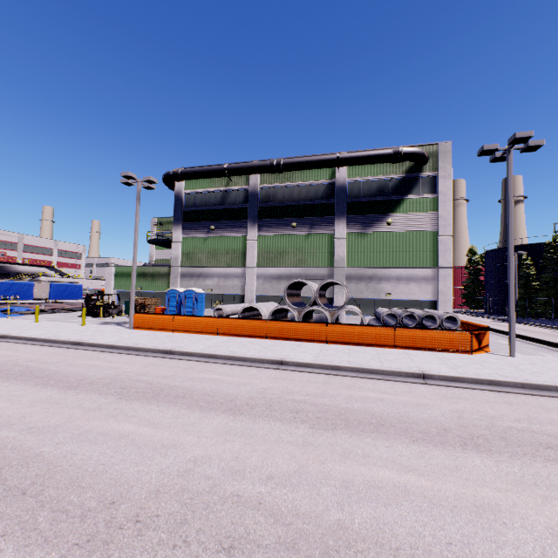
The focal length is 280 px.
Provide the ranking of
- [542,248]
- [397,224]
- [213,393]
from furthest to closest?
1. [542,248]
2. [397,224]
3. [213,393]

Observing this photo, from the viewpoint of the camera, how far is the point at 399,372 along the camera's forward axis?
971 cm

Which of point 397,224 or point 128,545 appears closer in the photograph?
point 128,545

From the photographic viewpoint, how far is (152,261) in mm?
47344

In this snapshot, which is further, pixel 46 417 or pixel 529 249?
pixel 529 249

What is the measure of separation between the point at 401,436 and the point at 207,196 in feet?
87.1

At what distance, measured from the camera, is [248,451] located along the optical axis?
4.99 metres

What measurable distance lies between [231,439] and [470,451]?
4489 mm

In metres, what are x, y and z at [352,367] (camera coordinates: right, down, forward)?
(2.67, 3.21, 10.12)

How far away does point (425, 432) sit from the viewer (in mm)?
5867

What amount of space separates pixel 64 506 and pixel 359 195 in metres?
24.6

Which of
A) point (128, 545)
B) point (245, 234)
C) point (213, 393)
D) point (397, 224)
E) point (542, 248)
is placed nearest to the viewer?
point (128, 545)

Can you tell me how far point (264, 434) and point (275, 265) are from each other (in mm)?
20173

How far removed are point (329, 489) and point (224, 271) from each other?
77.3 feet

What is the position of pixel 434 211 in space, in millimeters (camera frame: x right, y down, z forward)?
(12394, -5381, 22219)

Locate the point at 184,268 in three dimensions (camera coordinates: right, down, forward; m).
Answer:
(-9.39, -1.00, 27.69)

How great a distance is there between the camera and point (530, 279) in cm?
4375

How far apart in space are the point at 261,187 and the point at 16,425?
23781 millimetres

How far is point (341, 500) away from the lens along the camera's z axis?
385cm

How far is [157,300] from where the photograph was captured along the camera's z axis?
2844cm

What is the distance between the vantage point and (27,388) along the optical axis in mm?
7754

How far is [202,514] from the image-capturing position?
11.6 feet
